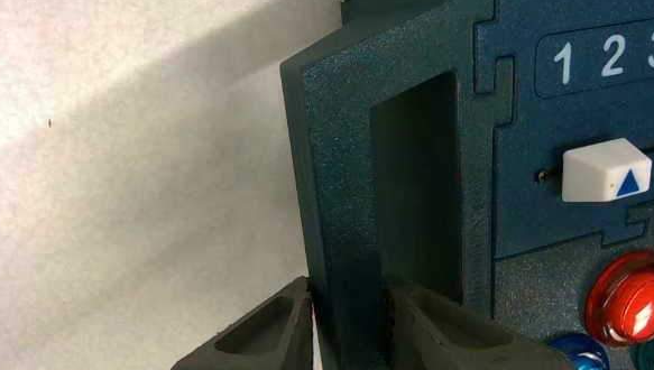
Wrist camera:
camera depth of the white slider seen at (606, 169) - 12 cm.
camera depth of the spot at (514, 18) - 12 cm.
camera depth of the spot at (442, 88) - 12 cm.
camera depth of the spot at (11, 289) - 18 cm.
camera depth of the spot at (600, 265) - 15 cm.
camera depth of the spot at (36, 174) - 17 cm.
